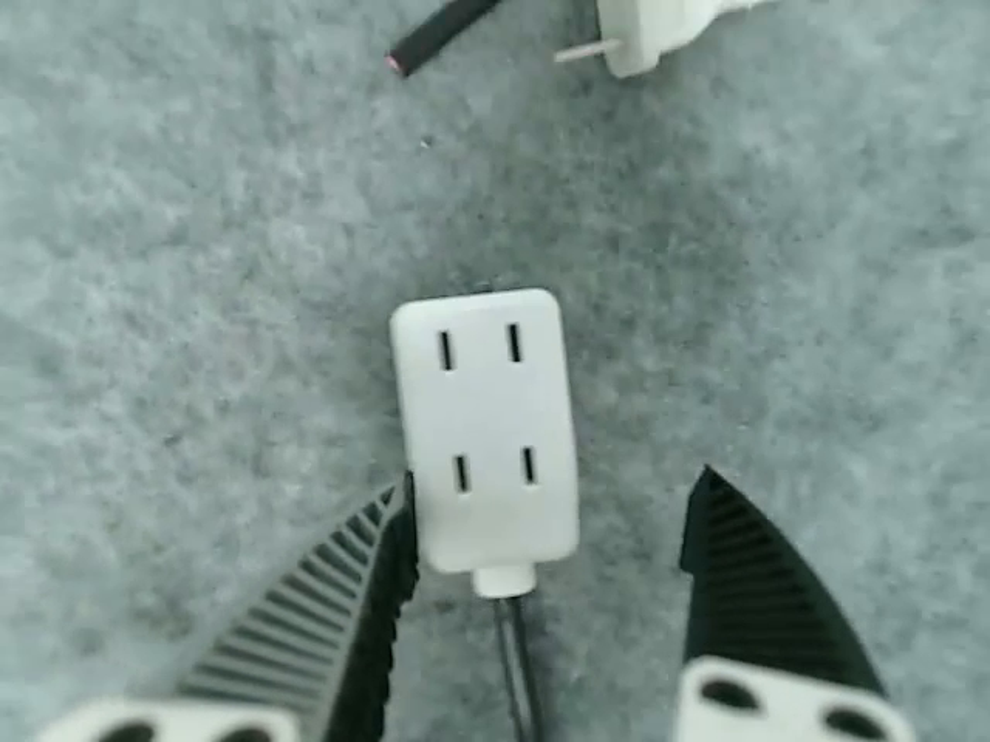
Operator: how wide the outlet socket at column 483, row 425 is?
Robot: 3.0 centimetres.
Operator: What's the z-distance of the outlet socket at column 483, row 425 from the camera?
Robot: 12.5 centimetres.
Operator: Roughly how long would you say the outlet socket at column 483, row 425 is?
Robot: 5.7 centimetres.
